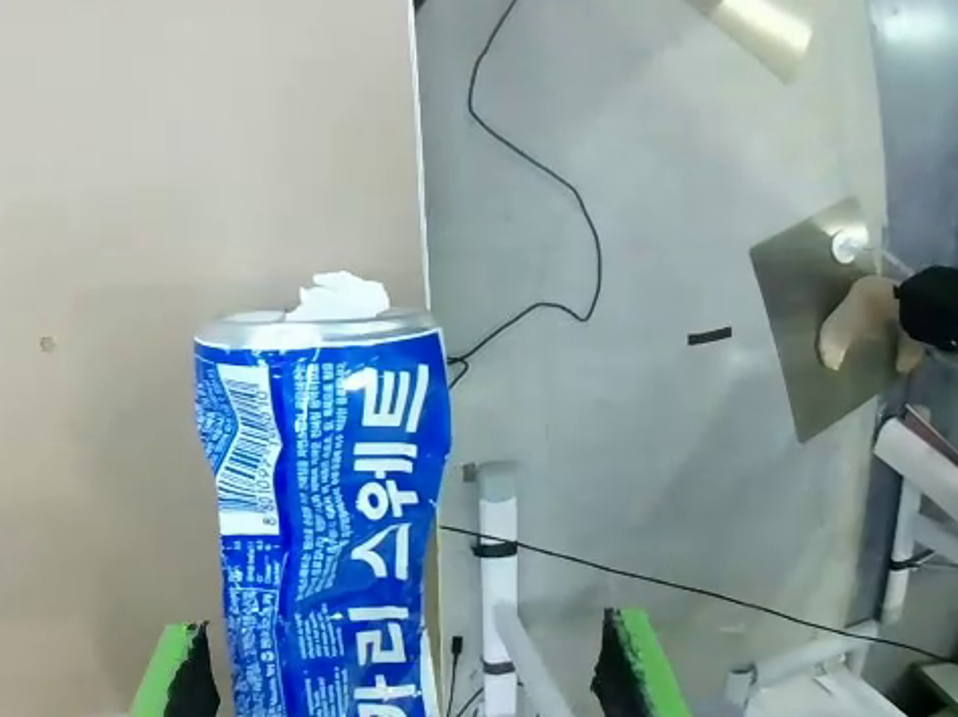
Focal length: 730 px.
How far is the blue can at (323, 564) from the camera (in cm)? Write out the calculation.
Actual size ≈ 4.4 cm
Edge pixels: (222, 573), (427, 555)
Apparent size = √((427 − 222)² + (573 − 555)²) = 206 px
Distance = focal length × actual size ÷ apparent size = 730 × 4.4 ÷ 206 = 15.6 cm
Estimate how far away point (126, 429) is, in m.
0.175
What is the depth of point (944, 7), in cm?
103.8
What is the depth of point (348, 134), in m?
0.166
